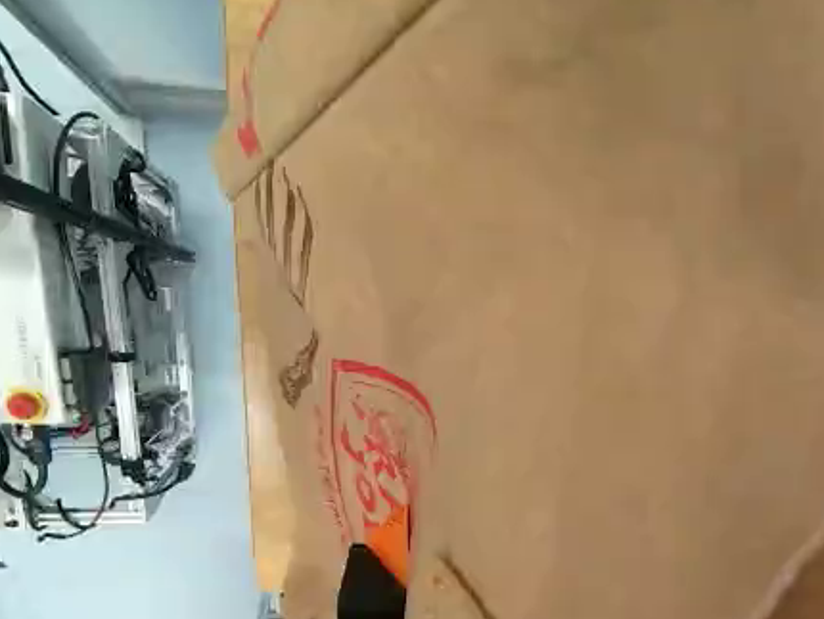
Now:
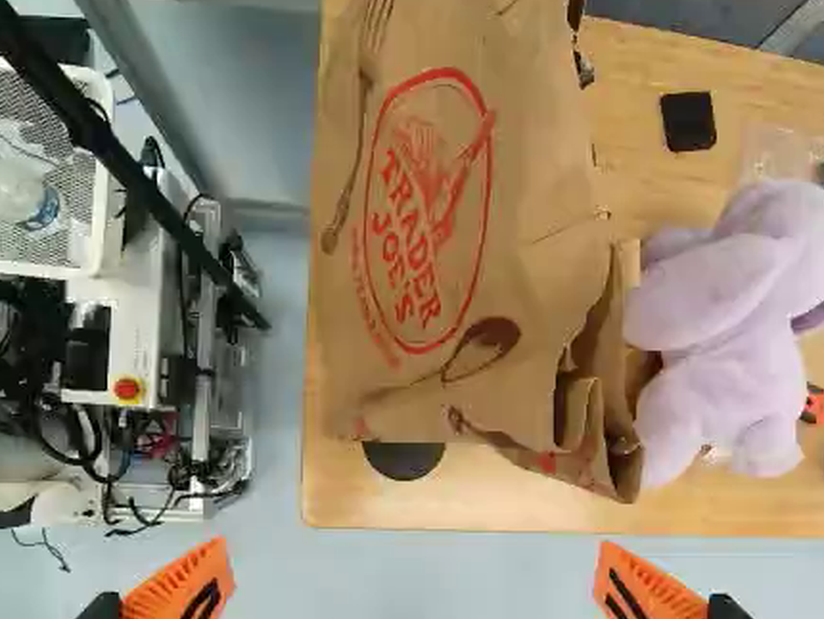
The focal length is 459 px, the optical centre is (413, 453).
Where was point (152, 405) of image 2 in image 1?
[59, 419]
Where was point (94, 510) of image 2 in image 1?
[18, 520]
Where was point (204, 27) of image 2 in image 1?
out of view
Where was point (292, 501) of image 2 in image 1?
[244, 451]
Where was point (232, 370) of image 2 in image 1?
[156, 321]
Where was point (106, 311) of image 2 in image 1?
out of view
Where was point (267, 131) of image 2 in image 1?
[158, 1]
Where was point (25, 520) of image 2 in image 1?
out of view
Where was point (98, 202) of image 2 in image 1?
out of view
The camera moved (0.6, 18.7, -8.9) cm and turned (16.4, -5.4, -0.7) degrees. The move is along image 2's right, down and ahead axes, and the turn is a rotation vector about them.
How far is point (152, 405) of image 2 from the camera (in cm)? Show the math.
Same point in image 1: (59, 419)
Lens distortion: small
Without the rotation = (59, 419) rotated by (-16.4, 5.4, 0.7) degrees = (118, 546)
Disparity in y = 546 − 405 = 141 px
Pixels from centre = 546 − 453 = 93 px
Depth = (focal length × move down − pixels from centre × move ahead) / disparity = (459 × 18.7 − 93 × (-8.9)) / 141 = (8583.3 − (-827.7)) / 141 = 9411 / 141 = 66.7 cm
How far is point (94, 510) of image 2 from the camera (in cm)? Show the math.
Same point in image 1: (18, 520)
Lens distortion: small
Without the rotation = (18, 520) rotated by (-16.4, 5.4, 0.7) degrees = (58, 648)
Disparity in y = 648 − 510 = 138 px
Pixels from centre = 648 − 453 = 195 px
Depth = (focal length × move down − pixels from centre × move ahead) / disparity = (459 × 18.7 − 195 × (-8.9)) / 138 = (8583.3 − (-1735.5)) / 138 = 10318.8 / 138 = 74.8 cm
